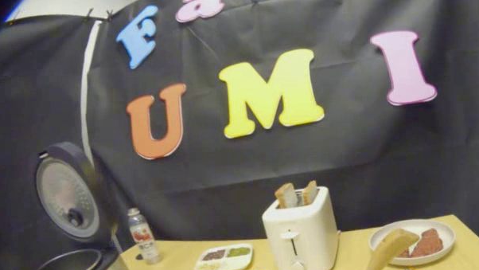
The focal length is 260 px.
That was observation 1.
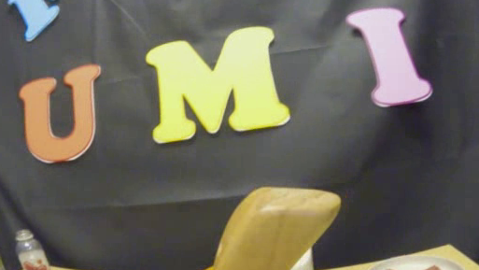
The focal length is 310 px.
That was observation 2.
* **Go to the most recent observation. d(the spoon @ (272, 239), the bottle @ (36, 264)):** 631 millimetres
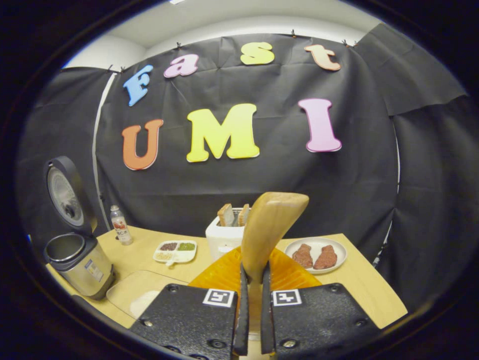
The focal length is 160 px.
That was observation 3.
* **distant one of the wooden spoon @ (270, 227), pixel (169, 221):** Pixel (169, 221)
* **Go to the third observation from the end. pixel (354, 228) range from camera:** 708 millimetres
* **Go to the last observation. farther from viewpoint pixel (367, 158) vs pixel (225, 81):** Pixel (225, 81)
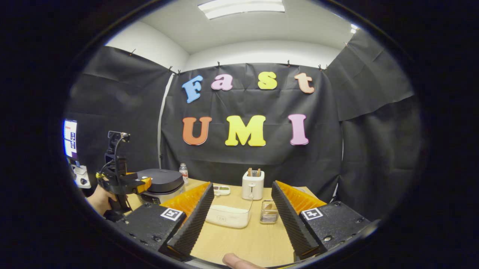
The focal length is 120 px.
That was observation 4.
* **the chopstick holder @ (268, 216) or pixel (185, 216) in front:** Pixel (185, 216)
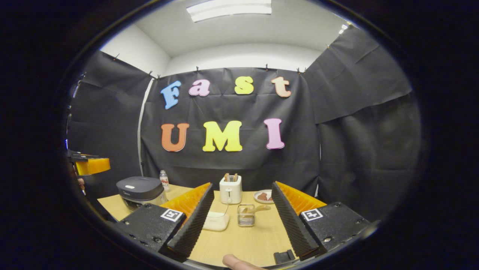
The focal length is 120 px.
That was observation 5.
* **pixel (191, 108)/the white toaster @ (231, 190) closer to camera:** The white toaster @ (231, 190)
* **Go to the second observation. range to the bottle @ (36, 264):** 461 millimetres
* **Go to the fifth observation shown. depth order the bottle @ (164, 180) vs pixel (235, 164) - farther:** Pixel (235, 164)
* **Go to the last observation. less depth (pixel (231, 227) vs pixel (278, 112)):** Pixel (231, 227)
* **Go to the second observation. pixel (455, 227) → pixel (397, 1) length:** 727 millimetres
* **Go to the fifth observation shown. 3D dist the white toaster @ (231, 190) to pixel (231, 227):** 273 millimetres
